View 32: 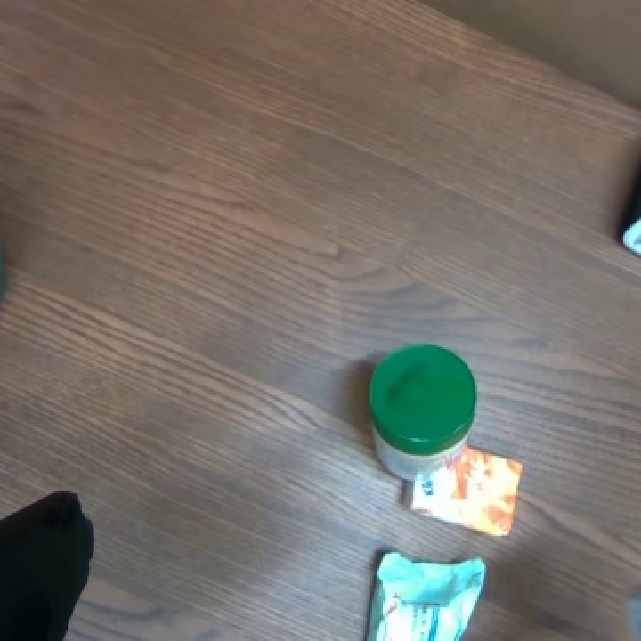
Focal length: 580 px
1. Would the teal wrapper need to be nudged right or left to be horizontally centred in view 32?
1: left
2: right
1
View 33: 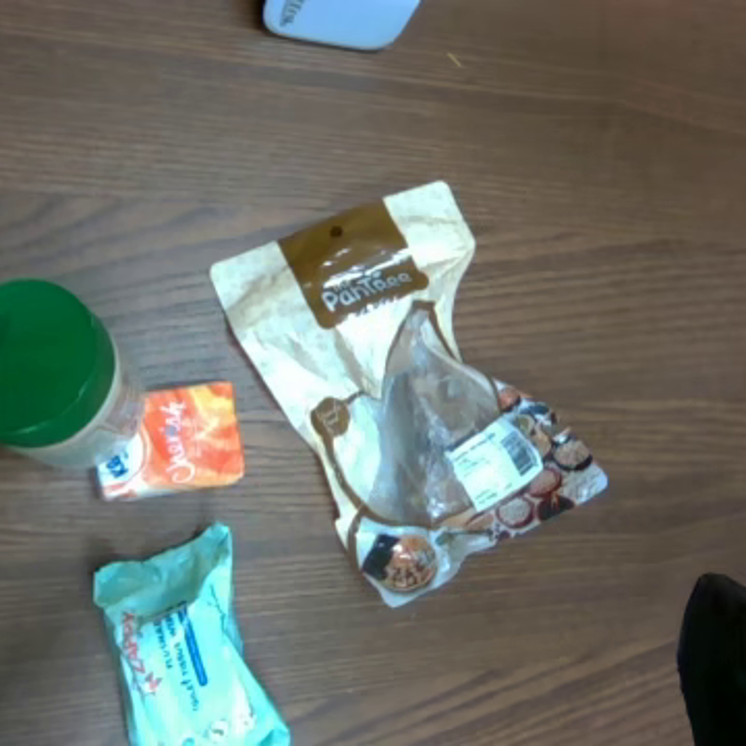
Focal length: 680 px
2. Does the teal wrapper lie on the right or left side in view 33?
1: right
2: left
2
